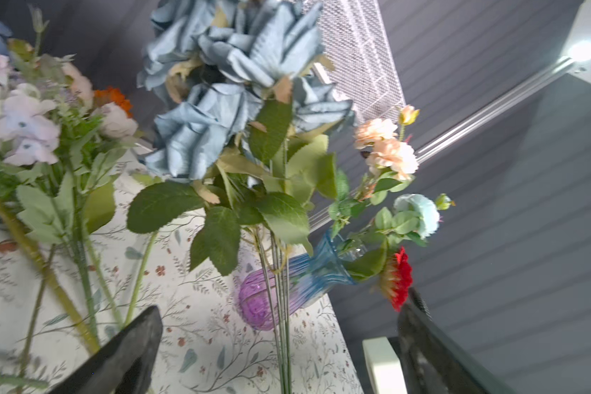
Query: After the purple-blue vase near x=314, y=273 and the orange flower near x=111, y=91 trade places, the orange flower near x=111, y=91 ends up on which side of where it started in the image, left or right?
Result: right
Query: Which wording, farther from or closer to, turns 'the fuzzy pale-green flower stem near x=29, y=247 is ___ the lens than the orange flower near x=111, y=91' into an incorrect statement?
Result: farther from
Query: If a caption for this image read 'the purple-blue vase near x=314, y=273 is on the right, the orange flower near x=111, y=91 is on the left', would the caption contain an error?
Result: no
Query: Sweeping your eyes across from the left edge, would the fuzzy pale-green flower stem near x=29, y=247 be seen after or before the midpoint?
Result: before
